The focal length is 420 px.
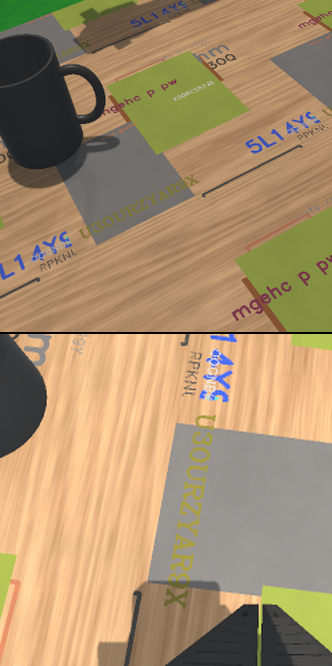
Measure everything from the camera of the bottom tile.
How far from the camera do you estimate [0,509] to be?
11.12 inches

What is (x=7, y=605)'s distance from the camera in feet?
0.872

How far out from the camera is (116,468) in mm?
277

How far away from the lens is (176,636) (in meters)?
0.244

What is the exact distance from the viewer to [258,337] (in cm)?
28.6
